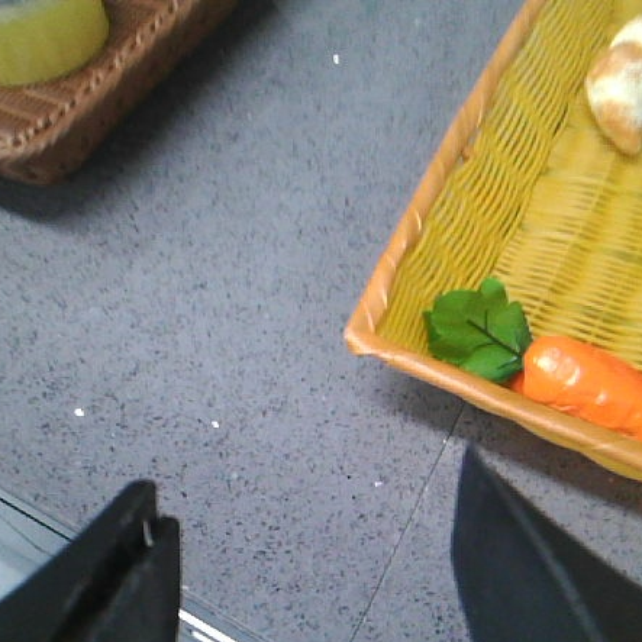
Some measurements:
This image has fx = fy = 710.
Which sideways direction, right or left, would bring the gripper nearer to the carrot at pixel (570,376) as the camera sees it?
right

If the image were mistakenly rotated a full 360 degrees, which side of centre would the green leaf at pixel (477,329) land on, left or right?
right

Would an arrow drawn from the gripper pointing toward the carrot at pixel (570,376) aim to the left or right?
right

